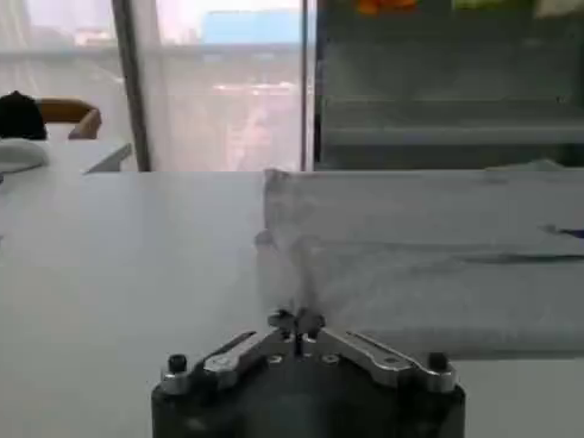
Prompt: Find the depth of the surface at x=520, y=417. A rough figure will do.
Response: ~19 centimetres

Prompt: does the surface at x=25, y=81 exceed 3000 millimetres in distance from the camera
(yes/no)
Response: no

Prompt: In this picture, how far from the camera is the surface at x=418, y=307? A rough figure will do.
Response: ~26 centimetres

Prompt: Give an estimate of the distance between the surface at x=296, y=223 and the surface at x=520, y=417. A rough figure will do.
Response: ~24 centimetres

